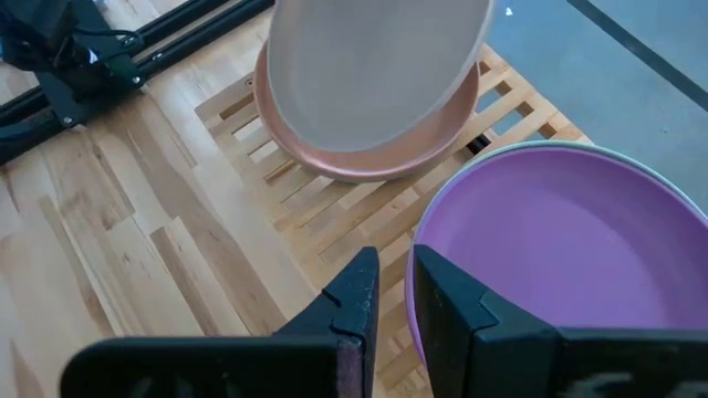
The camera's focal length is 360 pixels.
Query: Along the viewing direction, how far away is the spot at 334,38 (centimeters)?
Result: Around 29.4 cm
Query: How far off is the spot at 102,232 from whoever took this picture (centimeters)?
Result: Around 47.0 cm
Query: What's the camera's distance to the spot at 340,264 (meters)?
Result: Around 0.277 m
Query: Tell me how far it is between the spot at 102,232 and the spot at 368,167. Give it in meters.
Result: Around 0.403 m
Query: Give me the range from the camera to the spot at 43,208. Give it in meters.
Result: Around 0.484 m
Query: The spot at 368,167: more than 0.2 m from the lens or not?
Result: Yep
